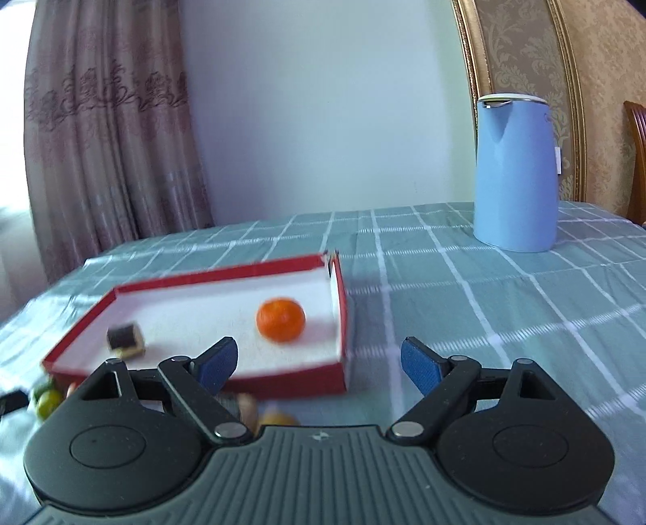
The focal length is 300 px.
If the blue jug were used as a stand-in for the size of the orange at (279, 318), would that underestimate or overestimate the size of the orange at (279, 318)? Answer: Overestimate.
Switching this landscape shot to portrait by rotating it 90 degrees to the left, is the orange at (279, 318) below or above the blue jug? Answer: Below.
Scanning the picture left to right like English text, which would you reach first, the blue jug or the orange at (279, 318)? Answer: The orange.
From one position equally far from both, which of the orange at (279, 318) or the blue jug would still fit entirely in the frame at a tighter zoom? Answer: The orange.
